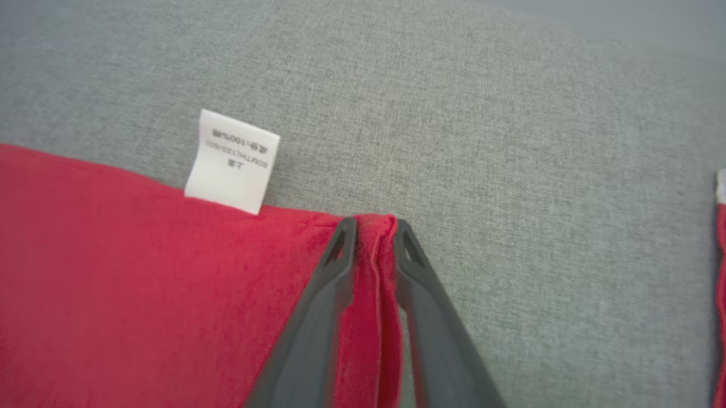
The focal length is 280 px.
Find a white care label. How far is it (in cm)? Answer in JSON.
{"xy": [228, 180], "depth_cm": 9.9}
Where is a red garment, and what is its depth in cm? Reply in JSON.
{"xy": [155, 278], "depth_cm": 9.5}
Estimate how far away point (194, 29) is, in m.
0.142
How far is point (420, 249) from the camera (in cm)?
8.3
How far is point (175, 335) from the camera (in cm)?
9.0
